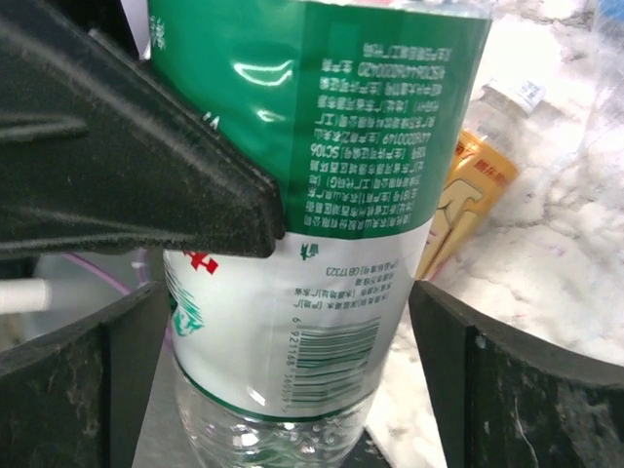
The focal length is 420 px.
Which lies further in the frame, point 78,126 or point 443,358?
point 443,358

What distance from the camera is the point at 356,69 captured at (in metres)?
0.061

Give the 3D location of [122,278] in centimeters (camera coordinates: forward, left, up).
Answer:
(58.3, 26.4, -6.2)

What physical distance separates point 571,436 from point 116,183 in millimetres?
84

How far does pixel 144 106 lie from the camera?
65mm

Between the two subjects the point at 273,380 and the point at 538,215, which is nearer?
the point at 273,380

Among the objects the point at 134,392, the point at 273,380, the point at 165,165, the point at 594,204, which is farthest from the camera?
the point at 594,204

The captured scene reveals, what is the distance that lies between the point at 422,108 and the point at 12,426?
8.5 centimetres

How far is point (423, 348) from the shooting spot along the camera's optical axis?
135 millimetres

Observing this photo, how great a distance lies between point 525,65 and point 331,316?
263 mm

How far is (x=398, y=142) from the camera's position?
0.228 ft

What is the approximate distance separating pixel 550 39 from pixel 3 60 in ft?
0.972

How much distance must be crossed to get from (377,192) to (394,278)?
0.89 inches

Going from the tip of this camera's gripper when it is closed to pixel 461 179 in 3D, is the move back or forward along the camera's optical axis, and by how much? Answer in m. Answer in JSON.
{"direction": "forward", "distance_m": 0.088}

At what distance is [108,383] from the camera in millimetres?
102

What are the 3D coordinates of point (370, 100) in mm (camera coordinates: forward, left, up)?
(64, -9, 20)

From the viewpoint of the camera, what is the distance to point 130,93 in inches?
2.54

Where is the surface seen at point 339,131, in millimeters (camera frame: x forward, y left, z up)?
(66, -4, 16)

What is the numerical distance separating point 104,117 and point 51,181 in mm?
24

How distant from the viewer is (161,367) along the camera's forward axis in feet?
1.688

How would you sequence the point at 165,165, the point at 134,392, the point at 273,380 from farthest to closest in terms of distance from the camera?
the point at 134,392 → the point at 273,380 → the point at 165,165

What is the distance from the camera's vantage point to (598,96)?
0.247 metres

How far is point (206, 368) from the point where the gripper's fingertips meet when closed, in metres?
0.054

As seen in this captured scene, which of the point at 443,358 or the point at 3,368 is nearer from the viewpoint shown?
the point at 3,368

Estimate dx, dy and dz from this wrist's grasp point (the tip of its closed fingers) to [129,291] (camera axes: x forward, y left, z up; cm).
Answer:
(42.1, 24.0, -5.8)

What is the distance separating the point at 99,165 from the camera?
0.073m

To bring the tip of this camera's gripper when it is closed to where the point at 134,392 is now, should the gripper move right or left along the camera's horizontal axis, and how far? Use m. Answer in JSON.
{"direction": "left", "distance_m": 0.041}
